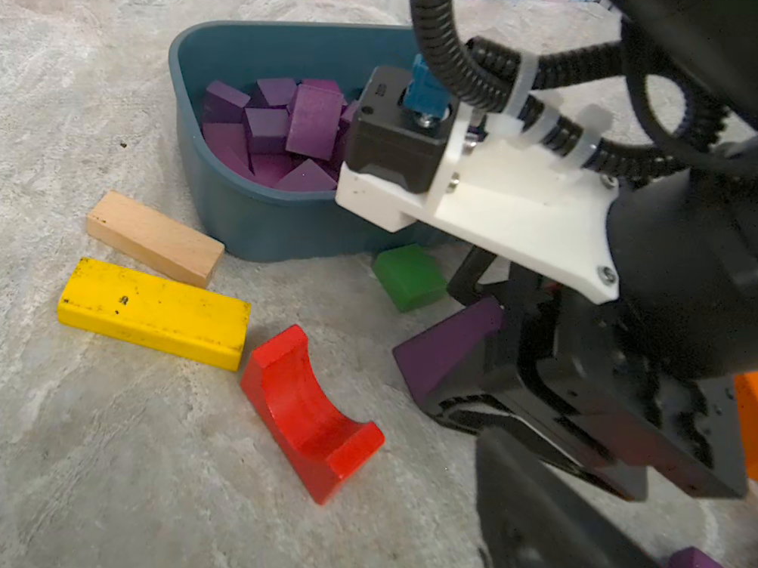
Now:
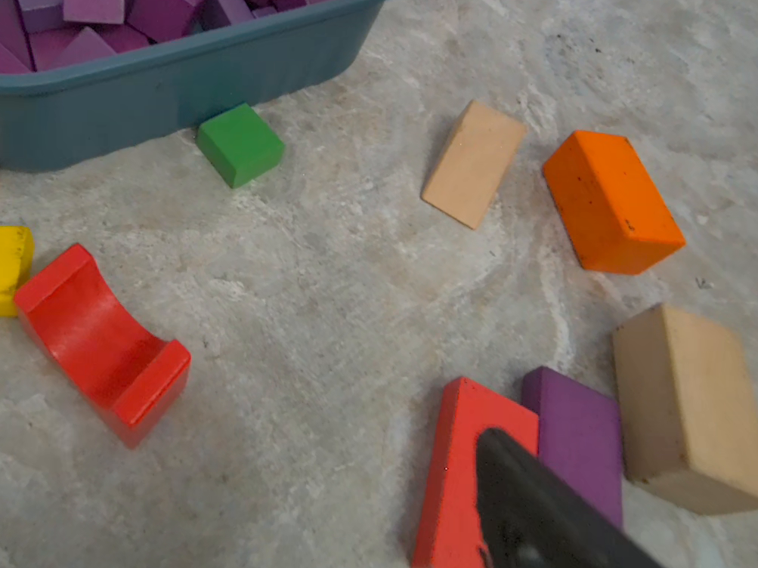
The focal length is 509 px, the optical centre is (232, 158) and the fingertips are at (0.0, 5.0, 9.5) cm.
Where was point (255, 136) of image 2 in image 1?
[421, 273]
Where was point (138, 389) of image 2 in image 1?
[342, 456]
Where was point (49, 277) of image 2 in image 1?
[276, 346]
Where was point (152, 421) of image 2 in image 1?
[340, 488]
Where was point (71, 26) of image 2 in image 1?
[286, 154]
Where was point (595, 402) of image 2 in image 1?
out of view
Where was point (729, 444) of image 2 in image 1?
out of view
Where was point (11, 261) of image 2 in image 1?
[239, 326]
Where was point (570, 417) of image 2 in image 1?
out of view
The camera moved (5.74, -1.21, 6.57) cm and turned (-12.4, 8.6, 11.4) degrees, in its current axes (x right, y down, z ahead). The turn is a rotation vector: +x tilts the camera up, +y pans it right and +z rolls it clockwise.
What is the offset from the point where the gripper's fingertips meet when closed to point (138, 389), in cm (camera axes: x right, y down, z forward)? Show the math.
Same point in image 1: (342, 456)
Lens distortion: small
Corrected for the turn = (342, 456) rotated by (12.4, -8.6, -11.4) degrees = (298, 301)
Parallax in x = 298 - 138 = 160 px
Pixels from centre = 298 - 232 = 66 px
Depth = (focal length * move right - pixels from centre * move ahead) / parallax = (509 * 5.74 - 66 * 6.57) / 160 = (2921.66 - 433.62) / 160 = 2488.04 / 160 = 15.6 cm
Right of the camera ~ -2.9 cm
Down from the camera ~ 6.6 cm
From the fingertips = (right, down, depth) - fingertips = (-2.9, 6.6, 15.6) - (0.0, 5.0, 9.5) = (-2.9, 1.6, 6.1) cm
Would the fingertips close on that exact spot? no
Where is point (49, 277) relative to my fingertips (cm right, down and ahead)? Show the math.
Same point in image 1: (276, 346)
Lens distortion: small
Corrected for the turn = (276, 346) rotated by (12.4, -8.6, -11.4) degrees = (223, 224)
Parallax in x = 223 - 49 = 174 px
Pixels from centre = 223 - 232 = -9 px
Depth = (focal length * move right - pixels from centre * move ahead) / parallax = (509 * 5.74 - (-9) * 6.57) / 174 = (2921.66 - (-59.13)) / 174 = 2980.79 / 174 = 17.1 cm
Right of the camera ~ -6.1 cm
Down from the camera ~ 3.8 cm
From the fingertips = (right, down, depth) - fingertips = (-6.1, 3.8, 17.1) - (0.0, 5.0, 9.5) = (-6.1, -1.2, 7.6) cm
Would the fingertips close on that exact spot? no
